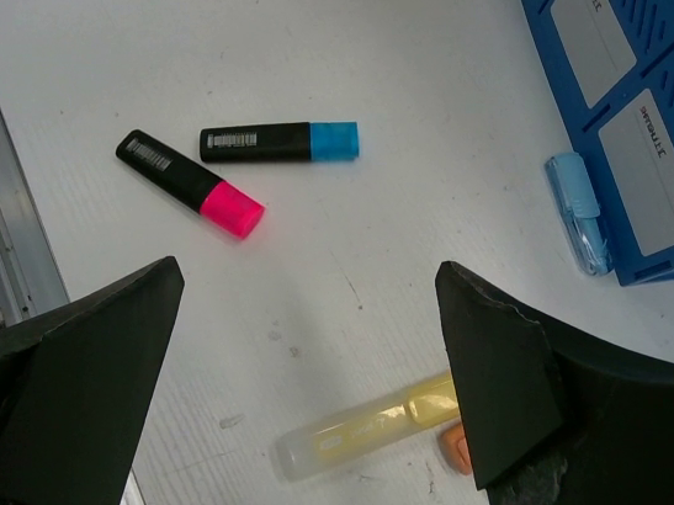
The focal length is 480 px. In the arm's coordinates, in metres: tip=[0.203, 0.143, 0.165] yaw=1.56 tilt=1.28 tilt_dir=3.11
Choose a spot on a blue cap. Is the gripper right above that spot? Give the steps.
Blue cap: at (334, 142)
Where the gripper would land: (299, 342)
Offset right in the picture ≈ 0.019 m
Offset up in the picture ≈ 0.127 m
Picture right, in the arm's axes = (cos(yaw), sin(yaw)) = (cos(1.56), sin(1.56)) = (0.011, 1.000)
Picture up, in the arm's axes = (-sin(yaw), cos(yaw)) = (-1.000, 0.011)
Move = offset right × picture right + offset up × picture up = 0.019 × (0.011, 1.000) + 0.127 × (-1.000, 0.011) = (-0.127, 0.020) m
Target = tip + move = (0.203, 0.143) + (-0.127, 0.020) = (0.076, 0.163) m
Length of the move = √((-0.127)² + 0.020²) = 0.129 m
Lined up (within 0.02 m)? 0.129 ≥ 0.02, so no
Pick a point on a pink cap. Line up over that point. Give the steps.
Pink cap: at (232, 210)
Where the gripper would land: (299, 342)
Offset right in the picture ≈ -0.045 m
Offset up in the picture ≈ 0.077 m
Picture right, in the arm's axes = (cos(yaw), sin(yaw)) = (cos(1.56), sin(1.56)) = (0.011, 1.000)
Picture up, in the arm's axes = (-sin(yaw), cos(yaw)) = (-1.000, 0.011)
Move = offset right × picture right + offset up × picture up = -0.045 × (0.011, 1.000) + 0.077 × (-1.000, 0.011) = (-0.077, -0.044) m
Target = tip + move = (0.203, 0.143) + (-0.077, -0.044) = (0.126, 0.099) m
Length of the move = √((-0.077)² + (-0.044)²) = 0.089 m
Lined up to begin with (within 0.02 m)? 0.089 ≥ 0.02, so no
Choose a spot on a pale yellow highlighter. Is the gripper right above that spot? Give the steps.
Pale yellow highlighter: at (365, 434)
Where the gripper would land: (299, 342)
Offset right in the picture ≈ 0.037 m
Offset up in the picture ≈ -0.050 m
Picture right, in the arm's axes = (cos(yaw), sin(yaw)) = (cos(1.56), sin(1.56)) = (0.011, 1.000)
Picture up, in the arm's axes = (-sin(yaw), cos(yaw)) = (-1.000, 0.011)
Move = offset right × picture right + offset up × picture up = 0.037 × (0.011, 1.000) + (-0.050) × (-1.000, 0.011) = (0.050, 0.036) m
Target = tip + move = (0.203, 0.143) + (0.050, 0.036) = (0.253, 0.179) m
Length of the move = √(0.050² + 0.036²) = 0.062 m
Lined up (within 0.02 m)? 0.062 ≥ 0.02, so no
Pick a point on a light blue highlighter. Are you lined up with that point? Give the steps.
Light blue highlighter: at (580, 212)
Where the gripper would land: (299, 342)
Offset right in the picture ≈ 0.181 m
Offset up in the picture ≈ 0.084 m
Picture right, in the arm's axes = (cos(yaw), sin(yaw)) = (cos(1.56), sin(1.56)) = (0.011, 1.000)
Picture up, in the arm's axes = (-sin(yaw), cos(yaw)) = (-1.000, 0.011)
Move = offset right × picture right + offset up × picture up = 0.181 × (0.011, 1.000) + 0.084 × (-1.000, 0.011) = (-0.082, 0.182) m
Target = tip + move = (0.203, 0.143) + (-0.082, 0.182) = (0.121, 0.325) m
Length of the move = √((-0.082)² + 0.182²) = 0.200 m
Lined up (within 0.02 m)? 0.200 ≥ 0.02, so no
